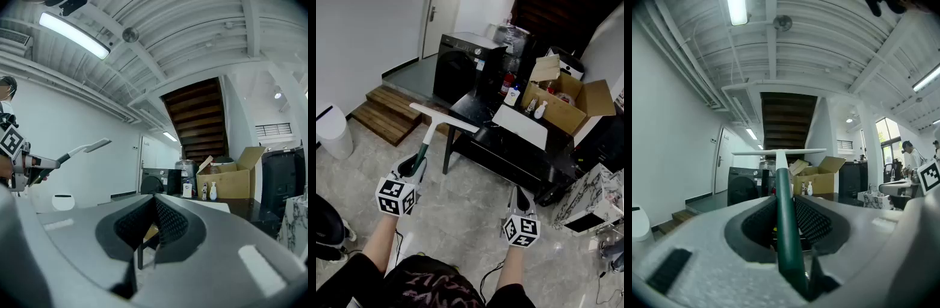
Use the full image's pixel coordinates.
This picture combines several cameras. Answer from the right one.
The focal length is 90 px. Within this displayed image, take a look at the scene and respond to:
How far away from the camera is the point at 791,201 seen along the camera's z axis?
0.10m

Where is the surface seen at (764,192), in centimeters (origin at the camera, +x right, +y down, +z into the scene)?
(-34.5, 62.7, 139.3)

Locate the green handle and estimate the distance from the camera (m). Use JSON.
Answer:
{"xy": [784, 204], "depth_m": 0.096}

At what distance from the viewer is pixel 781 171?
12.7 centimetres

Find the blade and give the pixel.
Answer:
(778, 152)

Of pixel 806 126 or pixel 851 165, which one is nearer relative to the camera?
pixel 851 165

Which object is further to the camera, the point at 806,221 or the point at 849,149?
the point at 849,149

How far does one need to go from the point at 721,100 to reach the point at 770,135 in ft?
4.98

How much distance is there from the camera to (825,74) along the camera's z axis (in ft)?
4.29

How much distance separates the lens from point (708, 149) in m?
1.82

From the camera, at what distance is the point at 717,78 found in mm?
1224

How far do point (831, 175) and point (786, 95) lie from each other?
1824 mm

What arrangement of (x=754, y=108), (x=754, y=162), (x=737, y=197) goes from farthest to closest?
1. (x=754, y=162)
2. (x=754, y=108)
3. (x=737, y=197)

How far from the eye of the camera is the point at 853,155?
5.82 meters

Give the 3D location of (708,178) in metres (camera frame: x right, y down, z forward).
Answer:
(-1.961, 0.642, 1.814)

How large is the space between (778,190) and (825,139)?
6.034ft

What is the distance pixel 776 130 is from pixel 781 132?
0.20m

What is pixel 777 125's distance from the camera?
7.833 ft

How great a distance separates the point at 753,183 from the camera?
4.160 ft
